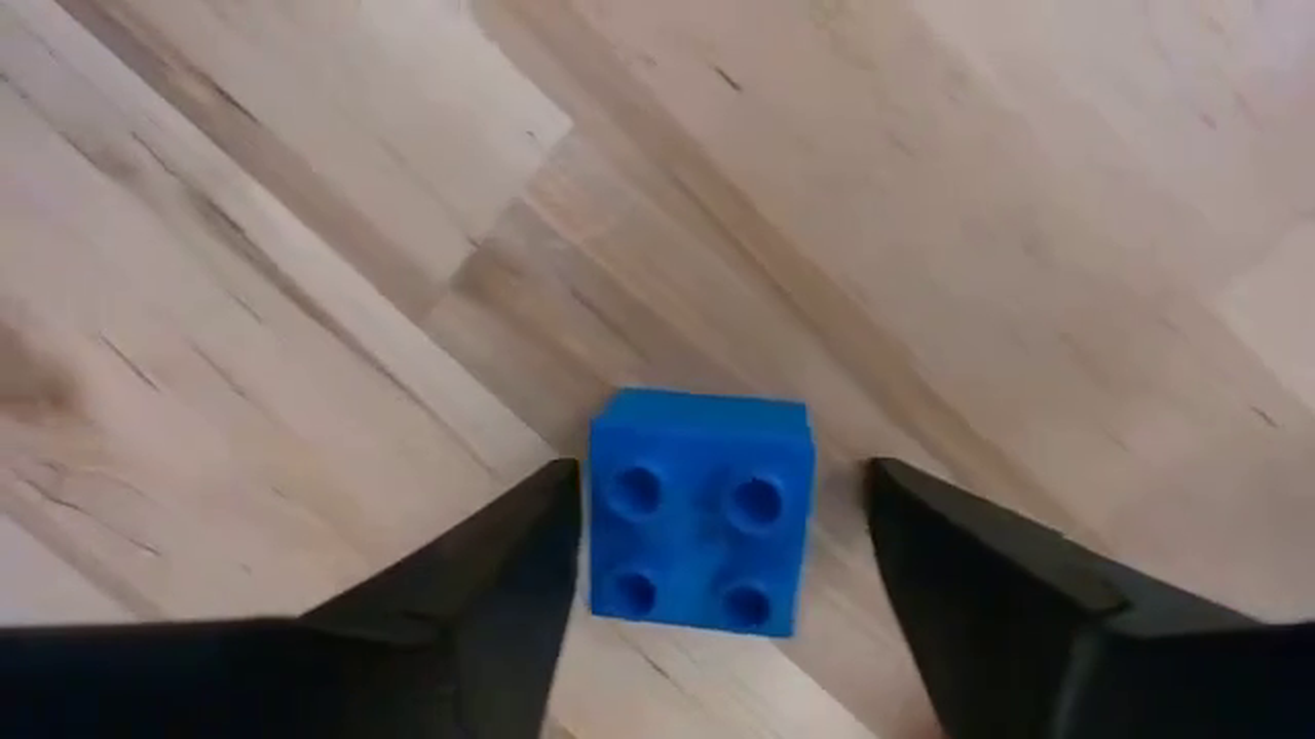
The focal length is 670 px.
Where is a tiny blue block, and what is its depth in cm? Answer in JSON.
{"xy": [701, 458], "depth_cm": 9.4}
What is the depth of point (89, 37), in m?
0.110
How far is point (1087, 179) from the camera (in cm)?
9.5
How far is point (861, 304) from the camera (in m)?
0.104
